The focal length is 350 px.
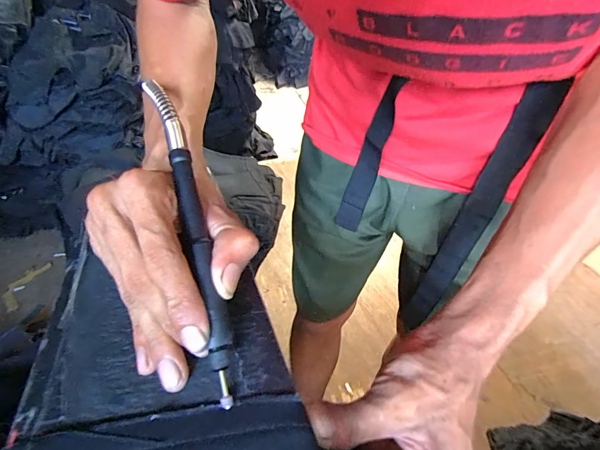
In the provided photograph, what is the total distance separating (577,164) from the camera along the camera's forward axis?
0.239 m

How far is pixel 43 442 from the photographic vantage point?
0.548 ft

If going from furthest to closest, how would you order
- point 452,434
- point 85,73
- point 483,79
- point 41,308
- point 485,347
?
point 41,308 > point 85,73 > point 483,79 > point 485,347 > point 452,434

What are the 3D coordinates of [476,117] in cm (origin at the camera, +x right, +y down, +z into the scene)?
(17.6, -11.0, 36.8)

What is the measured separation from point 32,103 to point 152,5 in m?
1.008

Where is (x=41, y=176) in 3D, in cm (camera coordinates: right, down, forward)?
(-95.6, -17.8, 120.0)

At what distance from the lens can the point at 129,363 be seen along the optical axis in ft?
0.649

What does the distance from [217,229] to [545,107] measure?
0.323 m

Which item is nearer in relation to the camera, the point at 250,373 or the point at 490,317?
the point at 250,373

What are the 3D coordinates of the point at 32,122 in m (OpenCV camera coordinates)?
(-0.868, -0.332, 1.035)

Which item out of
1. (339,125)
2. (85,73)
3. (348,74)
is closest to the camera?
(348,74)

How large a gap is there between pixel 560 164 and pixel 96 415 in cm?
31.3

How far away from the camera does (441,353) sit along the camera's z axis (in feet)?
0.746

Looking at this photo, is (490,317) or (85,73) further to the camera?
(85,73)

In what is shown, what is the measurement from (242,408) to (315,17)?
0.869ft

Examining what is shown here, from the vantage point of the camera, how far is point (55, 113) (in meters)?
1.032

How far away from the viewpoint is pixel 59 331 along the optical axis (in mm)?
214

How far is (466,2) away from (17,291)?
1.517 meters

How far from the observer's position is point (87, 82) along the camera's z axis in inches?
39.91

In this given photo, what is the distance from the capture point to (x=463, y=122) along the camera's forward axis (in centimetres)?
37.6

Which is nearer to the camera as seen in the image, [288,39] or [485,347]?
[485,347]

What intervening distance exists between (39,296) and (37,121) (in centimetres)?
62.0

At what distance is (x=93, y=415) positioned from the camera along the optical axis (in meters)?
0.179
